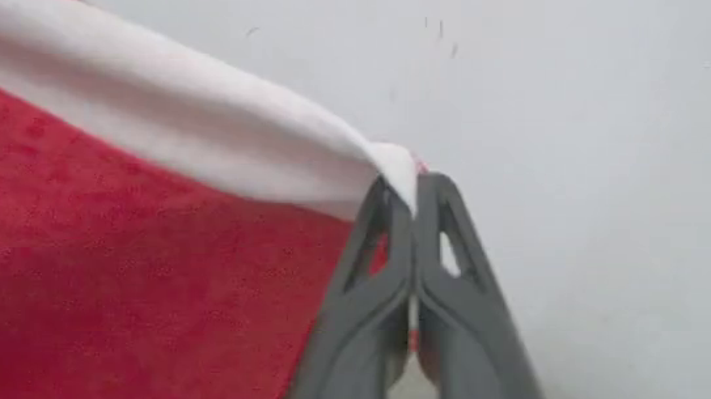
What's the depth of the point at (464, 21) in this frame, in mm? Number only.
513
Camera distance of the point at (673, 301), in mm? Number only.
528
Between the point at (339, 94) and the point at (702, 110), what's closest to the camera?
point at (702, 110)
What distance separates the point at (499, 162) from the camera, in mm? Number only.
545
